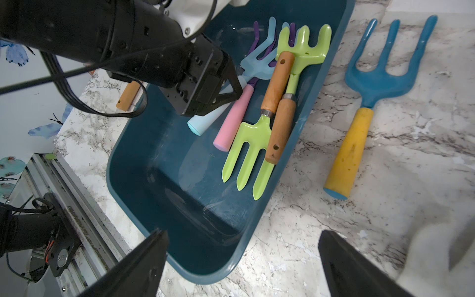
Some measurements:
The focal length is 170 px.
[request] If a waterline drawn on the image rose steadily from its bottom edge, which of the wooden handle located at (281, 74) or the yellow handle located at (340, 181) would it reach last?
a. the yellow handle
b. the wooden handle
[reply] b
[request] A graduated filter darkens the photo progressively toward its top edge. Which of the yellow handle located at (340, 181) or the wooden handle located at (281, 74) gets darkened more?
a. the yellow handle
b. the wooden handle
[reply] b
